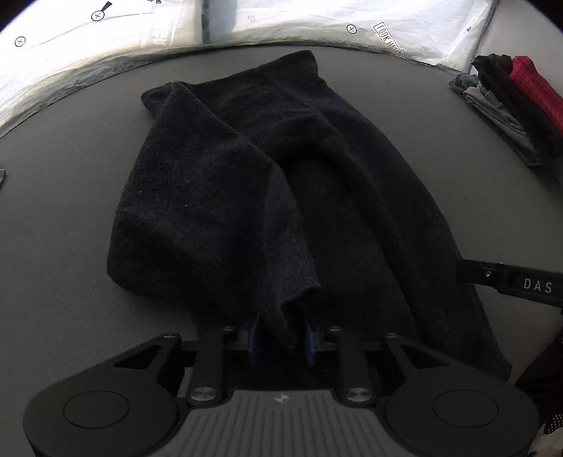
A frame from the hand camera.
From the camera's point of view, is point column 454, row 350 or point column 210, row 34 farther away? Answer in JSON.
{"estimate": "point column 210, row 34"}
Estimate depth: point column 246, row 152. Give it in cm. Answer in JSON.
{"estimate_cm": 18.7}
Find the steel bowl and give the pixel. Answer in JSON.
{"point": null}
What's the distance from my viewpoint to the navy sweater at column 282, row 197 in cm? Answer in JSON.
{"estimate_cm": 16.8}
